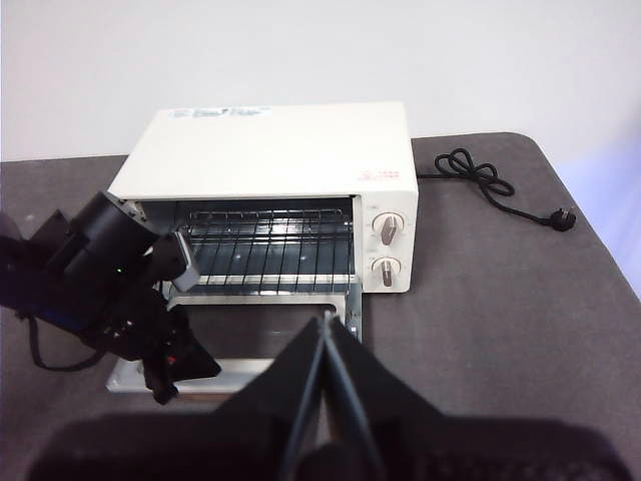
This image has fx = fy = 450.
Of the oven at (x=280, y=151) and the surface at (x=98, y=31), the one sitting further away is the surface at (x=98, y=31).
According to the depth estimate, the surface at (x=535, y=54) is 827 mm from the camera.
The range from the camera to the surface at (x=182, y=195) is 507 mm.
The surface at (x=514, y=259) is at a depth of 684 mm.
